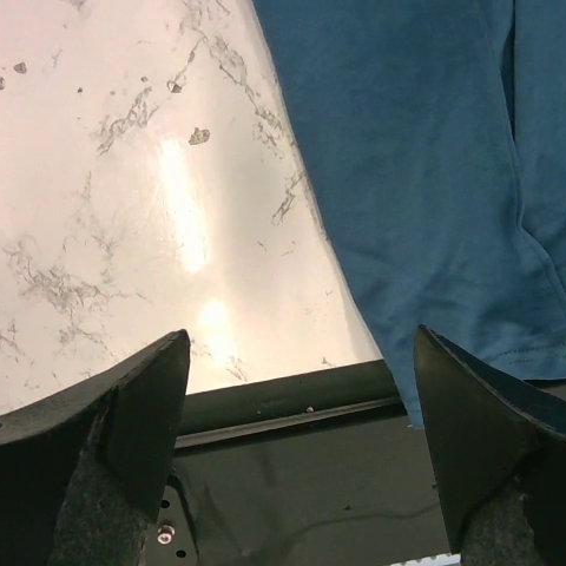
(1) quick check: the teal hem located at x=487, y=155 left or right of the tool tip
Solution: Should be right.
(2) If I'm looking through this camera, how far away is the teal hem located at x=487, y=155?
Solution: 0.235 m, roughly.
